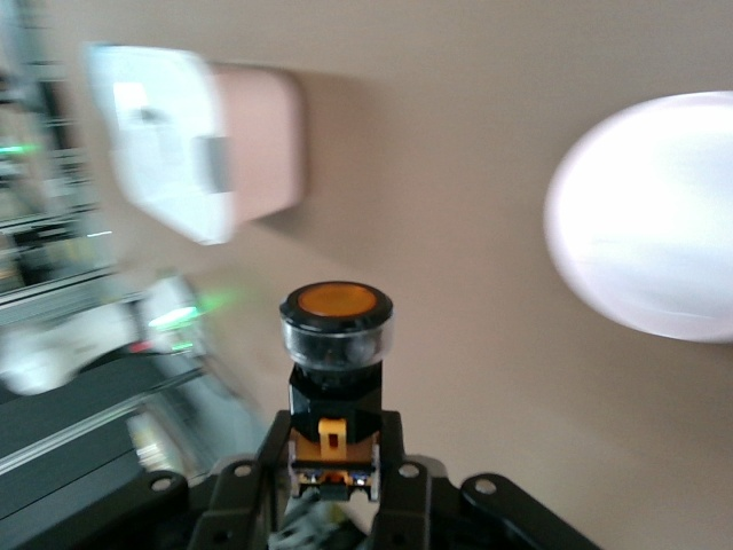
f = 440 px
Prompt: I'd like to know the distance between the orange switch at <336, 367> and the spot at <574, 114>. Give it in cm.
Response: 34.3

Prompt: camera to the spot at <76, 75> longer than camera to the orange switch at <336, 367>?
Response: Yes

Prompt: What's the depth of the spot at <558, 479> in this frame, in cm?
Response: 50.0

